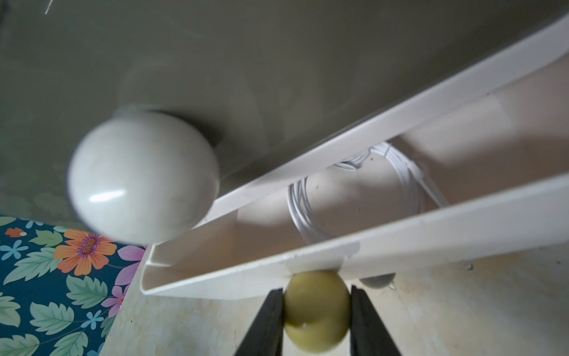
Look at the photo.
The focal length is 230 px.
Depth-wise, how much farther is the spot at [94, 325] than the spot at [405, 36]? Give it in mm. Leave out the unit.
504
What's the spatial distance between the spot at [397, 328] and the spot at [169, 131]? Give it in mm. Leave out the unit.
184
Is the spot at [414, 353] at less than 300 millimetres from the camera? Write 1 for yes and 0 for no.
1
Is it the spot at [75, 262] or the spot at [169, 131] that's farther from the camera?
spot at [75, 262]
